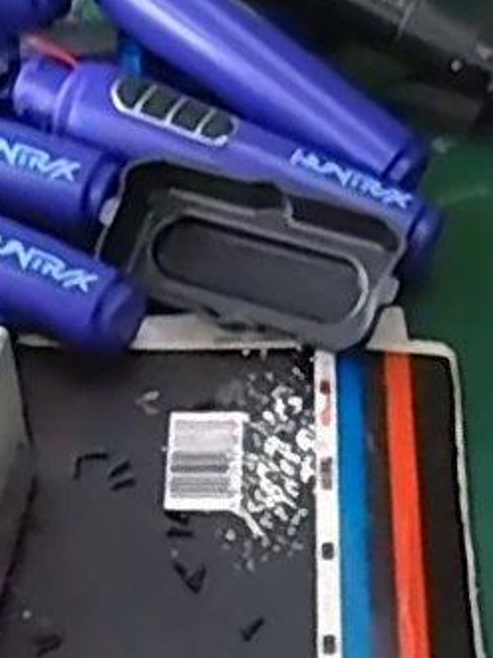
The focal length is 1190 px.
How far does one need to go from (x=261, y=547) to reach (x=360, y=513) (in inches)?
1.38

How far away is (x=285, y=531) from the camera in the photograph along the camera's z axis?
386 mm

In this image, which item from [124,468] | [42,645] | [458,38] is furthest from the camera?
[458,38]

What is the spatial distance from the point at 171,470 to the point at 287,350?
6.2 centimetres

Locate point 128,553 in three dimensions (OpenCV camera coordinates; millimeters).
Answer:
(-39, 73, 382)

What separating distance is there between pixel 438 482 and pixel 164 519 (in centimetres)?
9.4

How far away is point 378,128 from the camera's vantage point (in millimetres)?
476

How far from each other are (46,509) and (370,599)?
0.369 ft

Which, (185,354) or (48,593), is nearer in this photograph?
(48,593)

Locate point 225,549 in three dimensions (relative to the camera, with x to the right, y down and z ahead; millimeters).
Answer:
(-7, 72, 382)

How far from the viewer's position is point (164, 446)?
1.342 ft

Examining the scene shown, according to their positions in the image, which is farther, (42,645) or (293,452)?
(293,452)

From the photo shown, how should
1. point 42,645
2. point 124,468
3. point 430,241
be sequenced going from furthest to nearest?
1. point 430,241
2. point 124,468
3. point 42,645

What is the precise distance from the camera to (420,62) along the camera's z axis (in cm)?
51.4

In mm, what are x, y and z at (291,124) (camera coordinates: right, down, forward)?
(18, -81, 486)

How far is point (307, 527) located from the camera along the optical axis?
1.269ft

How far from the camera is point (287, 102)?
0.484 meters

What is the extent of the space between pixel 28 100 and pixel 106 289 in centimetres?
10.6

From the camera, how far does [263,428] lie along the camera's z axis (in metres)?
0.411

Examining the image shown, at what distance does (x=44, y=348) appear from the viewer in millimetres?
434

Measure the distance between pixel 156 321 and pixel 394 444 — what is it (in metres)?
0.101

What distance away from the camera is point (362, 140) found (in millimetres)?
475
